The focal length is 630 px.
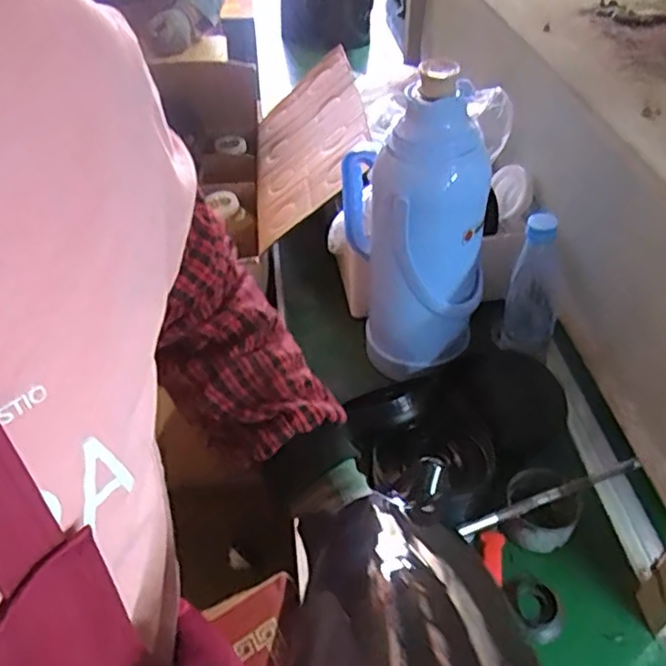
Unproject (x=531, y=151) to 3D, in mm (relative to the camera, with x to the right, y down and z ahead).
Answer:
(266, -243, 843)

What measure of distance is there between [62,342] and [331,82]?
966 millimetres

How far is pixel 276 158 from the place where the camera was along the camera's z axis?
1.074 m

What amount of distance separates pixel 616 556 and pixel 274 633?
1.190ft

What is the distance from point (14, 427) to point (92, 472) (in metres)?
0.041

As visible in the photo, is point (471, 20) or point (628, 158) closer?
point (628, 158)

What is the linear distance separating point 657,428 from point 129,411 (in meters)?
0.556

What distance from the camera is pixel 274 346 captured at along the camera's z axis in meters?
0.463

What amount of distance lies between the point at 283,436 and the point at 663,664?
436mm

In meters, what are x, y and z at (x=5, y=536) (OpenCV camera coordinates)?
(-0.112, 0.069, 0.215)

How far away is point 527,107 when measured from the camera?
84.4 cm

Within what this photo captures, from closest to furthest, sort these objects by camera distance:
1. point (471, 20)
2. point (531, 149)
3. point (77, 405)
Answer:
point (77, 405) < point (531, 149) < point (471, 20)

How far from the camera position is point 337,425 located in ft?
1.481

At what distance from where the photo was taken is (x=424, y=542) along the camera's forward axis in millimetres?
354

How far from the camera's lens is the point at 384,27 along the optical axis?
73.51 inches

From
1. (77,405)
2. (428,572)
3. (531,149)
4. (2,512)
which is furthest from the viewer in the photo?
(531,149)

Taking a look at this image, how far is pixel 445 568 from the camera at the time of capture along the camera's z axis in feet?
1.101

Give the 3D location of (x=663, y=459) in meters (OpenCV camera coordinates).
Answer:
(0.326, 0.124, 0.621)

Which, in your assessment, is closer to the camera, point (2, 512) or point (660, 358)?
point (2, 512)

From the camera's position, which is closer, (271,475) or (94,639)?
(94,639)

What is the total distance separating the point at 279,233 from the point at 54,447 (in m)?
0.714

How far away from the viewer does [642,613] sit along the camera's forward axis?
617 millimetres

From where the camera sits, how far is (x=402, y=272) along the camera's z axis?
0.701 metres
